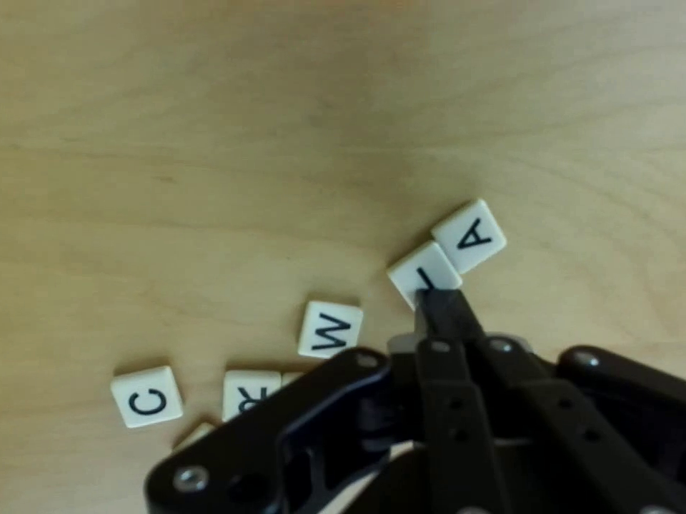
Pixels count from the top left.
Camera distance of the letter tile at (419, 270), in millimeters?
165 mm
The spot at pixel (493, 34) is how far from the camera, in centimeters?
14.5 cm
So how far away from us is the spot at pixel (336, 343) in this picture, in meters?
0.170 m
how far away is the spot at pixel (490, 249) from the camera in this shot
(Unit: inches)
6.6 in
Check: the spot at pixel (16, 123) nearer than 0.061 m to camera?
no
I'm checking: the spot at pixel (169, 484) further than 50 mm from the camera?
yes
